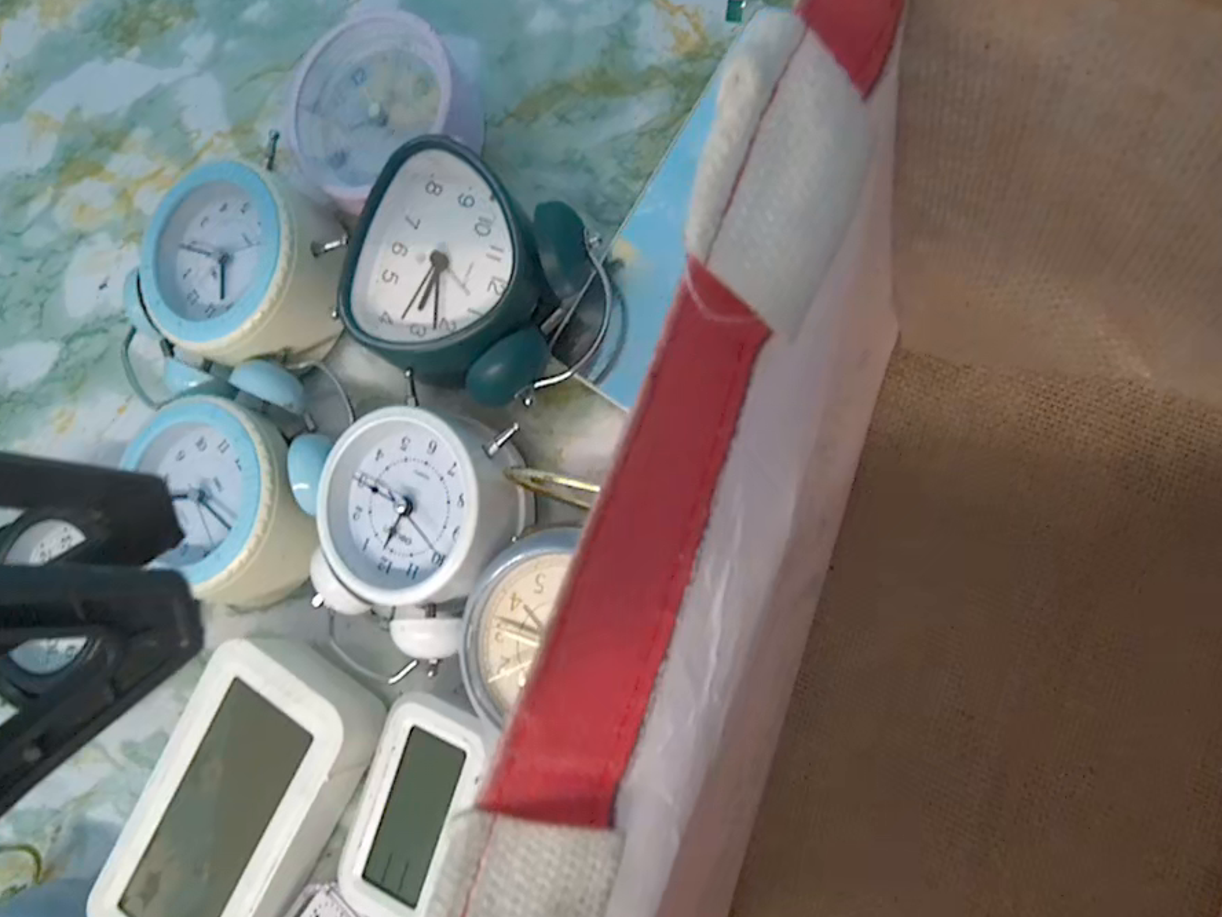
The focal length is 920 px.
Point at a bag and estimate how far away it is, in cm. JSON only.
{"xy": [1189, 678], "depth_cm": 32.8}
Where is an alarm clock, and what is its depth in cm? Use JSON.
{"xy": [236, 276], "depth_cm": 40.2}
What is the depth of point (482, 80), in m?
0.42
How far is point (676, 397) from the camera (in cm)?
15.2
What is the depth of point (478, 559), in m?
0.36
